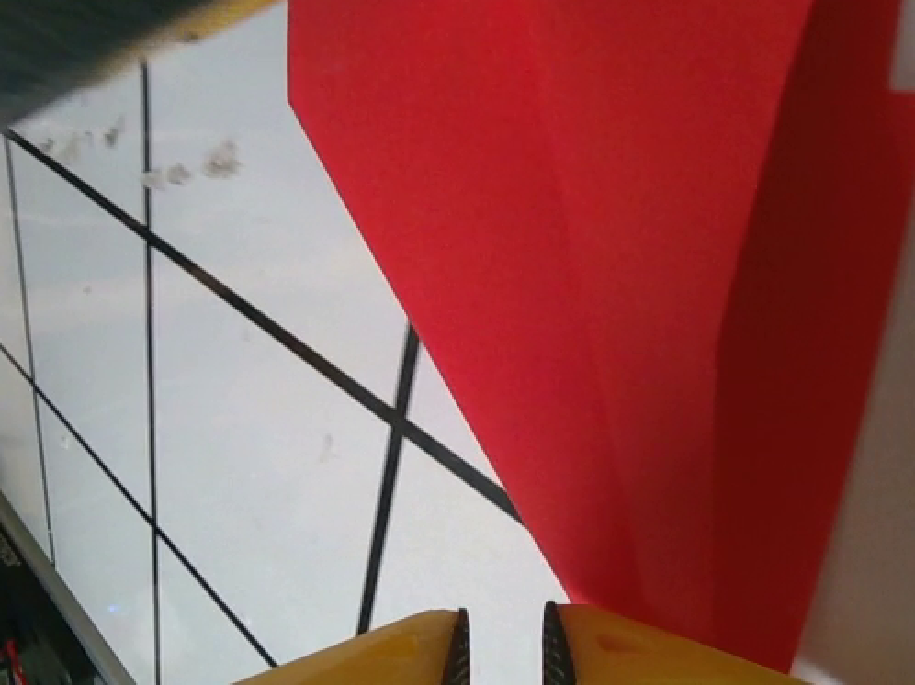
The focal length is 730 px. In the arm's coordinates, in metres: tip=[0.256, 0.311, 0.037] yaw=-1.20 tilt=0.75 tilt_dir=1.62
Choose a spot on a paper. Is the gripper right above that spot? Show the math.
Paper: pixel (640, 204)
Spot straight below the gripper: (609, 574)
Gap right in the image ≈ 0.005 m
Gap up in the image ≈ 0.054 m
Image right, in the arm's axes = (cos(yaw), sin(yaw)) = (cos(-1.20), sin(-1.20)) = (0.362, -0.932)
Image up, in the arm's axes = (-sin(yaw), cos(yaw)) = (0.932, 0.362)
Move = gap right × image right + gap up × image up = 0.005 × (0.362, -0.932) + 0.054 × (0.932, 0.362) = (0.052, 0.015) m
New position = tip + move = (0.256, 0.311) + (0.052, 0.015) = (0.308, 0.326) m
Distance to move = √(0.052² + 0.015²) = 0.054 m
Lined up (within 0.02 m)? 0.054 ≥ 0.02, so no
